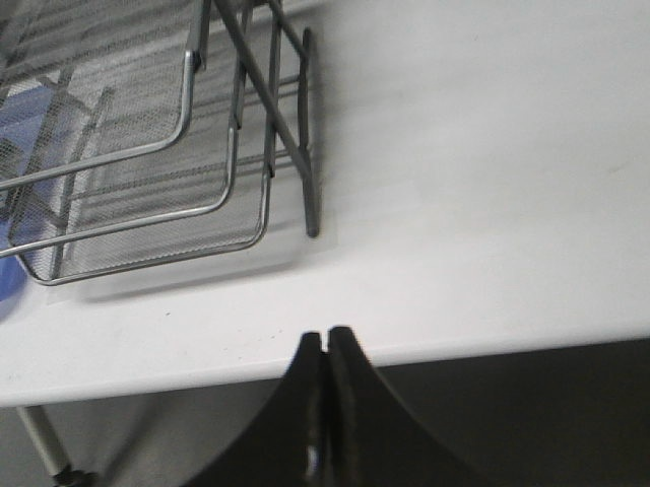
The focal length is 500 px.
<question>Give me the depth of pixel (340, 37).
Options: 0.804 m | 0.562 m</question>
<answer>0.562 m</answer>
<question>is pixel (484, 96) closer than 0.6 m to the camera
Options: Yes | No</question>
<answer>Yes</answer>
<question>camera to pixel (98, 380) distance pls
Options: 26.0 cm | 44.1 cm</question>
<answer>44.1 cm</answer>
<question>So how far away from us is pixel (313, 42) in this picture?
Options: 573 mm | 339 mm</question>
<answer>573 mm</answer>
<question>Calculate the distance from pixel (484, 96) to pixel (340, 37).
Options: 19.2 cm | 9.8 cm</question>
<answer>19.2 cm</answer>
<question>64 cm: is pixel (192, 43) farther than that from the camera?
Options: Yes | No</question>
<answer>No</answer>
